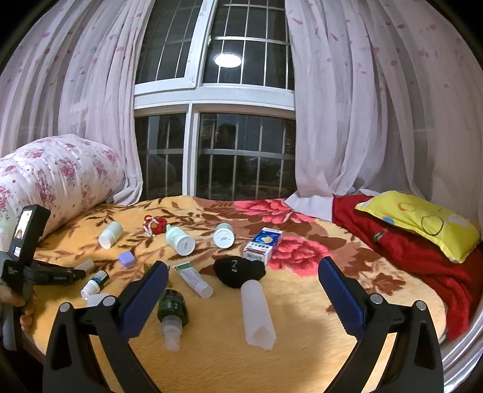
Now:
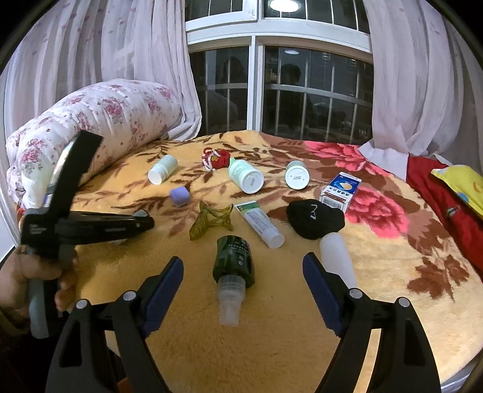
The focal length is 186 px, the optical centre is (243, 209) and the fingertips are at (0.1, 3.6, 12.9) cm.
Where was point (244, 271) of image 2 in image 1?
[180, 313]
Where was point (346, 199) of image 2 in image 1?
[265, 252]
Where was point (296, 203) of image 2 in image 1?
[220, 260]
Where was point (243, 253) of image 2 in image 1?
[177, 301]
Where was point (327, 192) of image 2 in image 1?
[249, 248]
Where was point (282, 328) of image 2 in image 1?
[212, 351]
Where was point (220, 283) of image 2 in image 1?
[164, 321]
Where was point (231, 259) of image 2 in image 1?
[169, 305]
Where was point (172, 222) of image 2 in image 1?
[122, 282]
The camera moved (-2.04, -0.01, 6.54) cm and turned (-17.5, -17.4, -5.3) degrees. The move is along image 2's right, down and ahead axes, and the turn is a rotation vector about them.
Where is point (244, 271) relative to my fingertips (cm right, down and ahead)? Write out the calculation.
Same point in image 1: (180, 313)
Lens distortion: too large to triangulate
Estimated depth ≈ 14.4 cm
Right of the camera = (x - centre x) × depth / focal length = (244 - 243) × 14.4 / 186 = 0.1 cm
Down from the camera = (y - centre y) × depth / focal length = (271 - 209) × 14.4 / 186 = 4.8 cm
Offset = (right, down, depth) - fingertips = (0.1, 4.8, 14.4) - (0.1, 3.6, 12.9) = (0.0, 1.2, 1.5) cm
Between the fingers? maybe
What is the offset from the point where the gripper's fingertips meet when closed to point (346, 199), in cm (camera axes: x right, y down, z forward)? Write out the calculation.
Same point in image 1: (265, 252)
Lens distortion: too large to triangulate
Estimated depth ≈ 27.1 cm
Right of the camera ≈ 16.8 cm
Down from the camera ≈ -1.6 cm
Offset = (right, down, depth) - fingertips = (16.8, -1.6, 27.1) - (0.1, 3.6, 12.9) = (16.7, -5.2, 14.2) cm
Between the fingers? no
